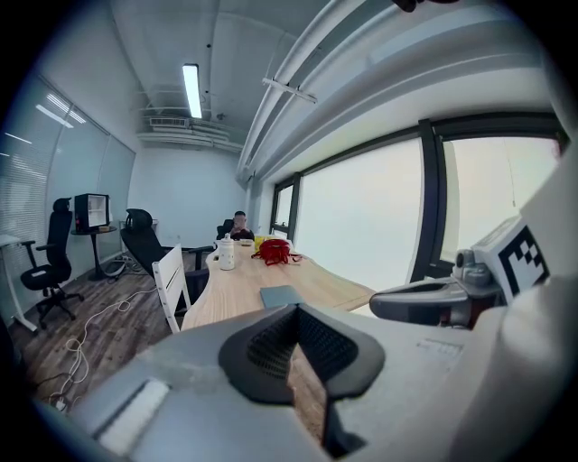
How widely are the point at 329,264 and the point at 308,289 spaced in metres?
0.87

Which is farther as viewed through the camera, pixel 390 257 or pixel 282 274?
pixel 390 257

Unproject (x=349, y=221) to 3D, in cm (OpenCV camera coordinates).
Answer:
(51.1, -11.5, 118.7)

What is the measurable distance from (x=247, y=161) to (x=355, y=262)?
8.180 feet

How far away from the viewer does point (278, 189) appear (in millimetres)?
2583

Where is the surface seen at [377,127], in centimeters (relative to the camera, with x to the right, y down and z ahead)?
(59.4, -75.5, 72.6)

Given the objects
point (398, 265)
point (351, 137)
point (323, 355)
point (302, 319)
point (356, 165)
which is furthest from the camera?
point (356, 165)

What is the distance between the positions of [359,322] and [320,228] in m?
1.53

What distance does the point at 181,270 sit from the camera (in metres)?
0.62

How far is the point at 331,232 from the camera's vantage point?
54.66 inches

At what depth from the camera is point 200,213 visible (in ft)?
9.71

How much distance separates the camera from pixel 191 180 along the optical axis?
9.066 ft

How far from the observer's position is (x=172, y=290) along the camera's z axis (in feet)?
1.46

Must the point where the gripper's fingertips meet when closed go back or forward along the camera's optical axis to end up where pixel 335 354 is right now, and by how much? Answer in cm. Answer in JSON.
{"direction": "back", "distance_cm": 5.1}

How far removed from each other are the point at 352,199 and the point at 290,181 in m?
1.26

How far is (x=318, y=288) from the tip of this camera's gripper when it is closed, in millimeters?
543

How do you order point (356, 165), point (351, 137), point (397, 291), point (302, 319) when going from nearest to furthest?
point (302, 319) < point (397, 291) < point (351, 137) < point (356, 165)

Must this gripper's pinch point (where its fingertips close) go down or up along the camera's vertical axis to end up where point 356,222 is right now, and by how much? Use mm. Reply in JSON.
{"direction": "up", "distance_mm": 155}

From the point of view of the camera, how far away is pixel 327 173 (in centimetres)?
148.1

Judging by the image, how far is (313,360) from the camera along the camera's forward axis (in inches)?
2.98

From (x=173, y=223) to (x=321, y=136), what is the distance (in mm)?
3613

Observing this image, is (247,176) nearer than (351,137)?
No

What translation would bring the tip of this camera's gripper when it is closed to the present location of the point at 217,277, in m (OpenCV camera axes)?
(-0.361, 0.150, 0.463)

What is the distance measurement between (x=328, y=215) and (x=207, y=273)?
1240 millimetres

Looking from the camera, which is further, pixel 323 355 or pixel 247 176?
pixel 247 176

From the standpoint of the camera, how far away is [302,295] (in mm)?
526

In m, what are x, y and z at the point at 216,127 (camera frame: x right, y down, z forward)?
(-1.780, -2.484, 2.447)
